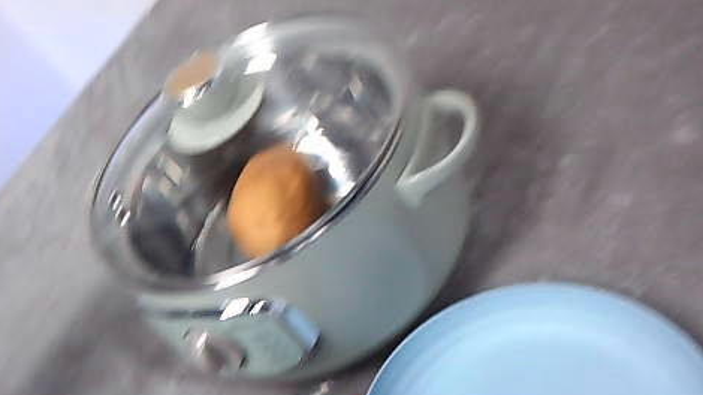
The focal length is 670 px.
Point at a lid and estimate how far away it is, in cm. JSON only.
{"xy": [313, 84], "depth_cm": 48.5}
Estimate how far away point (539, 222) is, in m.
0.472
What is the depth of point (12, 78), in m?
1.249
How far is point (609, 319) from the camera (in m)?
0.394
